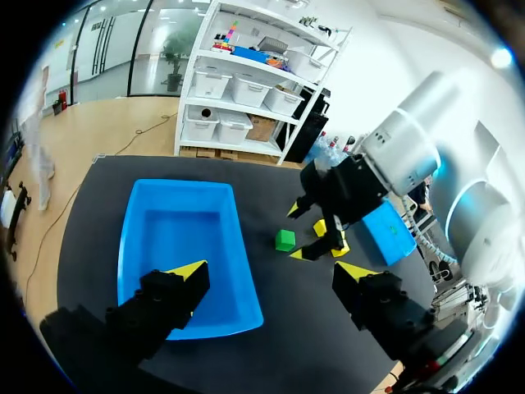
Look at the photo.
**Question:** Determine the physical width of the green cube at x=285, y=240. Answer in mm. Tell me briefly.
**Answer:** The real width of the green cube at x=285, y=240 is roughly 39 millimeters.

